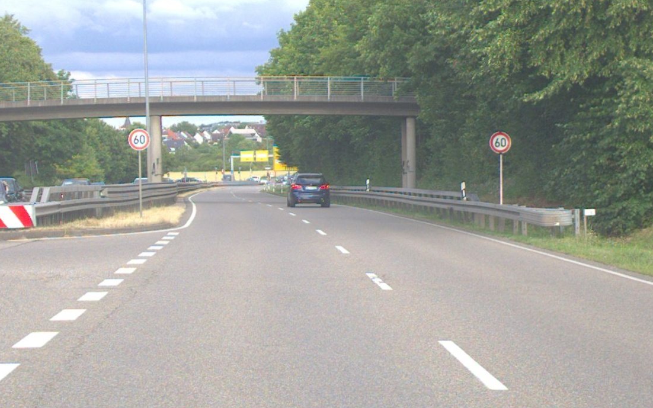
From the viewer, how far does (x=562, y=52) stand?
49.0 m

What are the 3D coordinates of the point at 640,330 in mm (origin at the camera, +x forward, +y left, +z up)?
(19372, -2978, -1196)

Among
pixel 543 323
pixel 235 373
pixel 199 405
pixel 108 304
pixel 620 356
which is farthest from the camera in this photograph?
pixel 108 304

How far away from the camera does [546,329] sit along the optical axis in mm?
19532

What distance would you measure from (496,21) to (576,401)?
1437 inches

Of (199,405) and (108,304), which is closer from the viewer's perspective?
(199,405)

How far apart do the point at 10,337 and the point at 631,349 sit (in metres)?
5.56

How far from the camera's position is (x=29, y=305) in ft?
74.2

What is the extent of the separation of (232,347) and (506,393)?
384 centimetres

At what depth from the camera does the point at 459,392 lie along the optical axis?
45.8 feet

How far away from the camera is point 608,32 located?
48.2 m

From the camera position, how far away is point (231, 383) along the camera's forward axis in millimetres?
14539

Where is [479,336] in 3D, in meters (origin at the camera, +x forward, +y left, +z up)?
(18.85, -1.42, -1.22)

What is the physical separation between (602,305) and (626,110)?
26493 millimetres

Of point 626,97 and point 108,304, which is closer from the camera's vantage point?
point 108,304

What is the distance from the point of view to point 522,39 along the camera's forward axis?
48.3 meters

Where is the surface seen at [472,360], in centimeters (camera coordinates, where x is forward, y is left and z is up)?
(1636, -117, -126)

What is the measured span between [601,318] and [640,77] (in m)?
28.7

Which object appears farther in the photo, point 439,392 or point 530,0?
point 530,0

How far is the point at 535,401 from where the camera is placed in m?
13.6

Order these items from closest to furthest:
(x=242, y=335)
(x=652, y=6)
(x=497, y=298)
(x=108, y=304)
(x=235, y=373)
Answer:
(x=235, y=373)
(x=242, y=335)
(x=108, y=304)
(x=497, y=298)
(x=652, y=6)

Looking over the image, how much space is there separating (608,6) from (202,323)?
95.6ft

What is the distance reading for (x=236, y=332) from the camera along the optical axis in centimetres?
1894
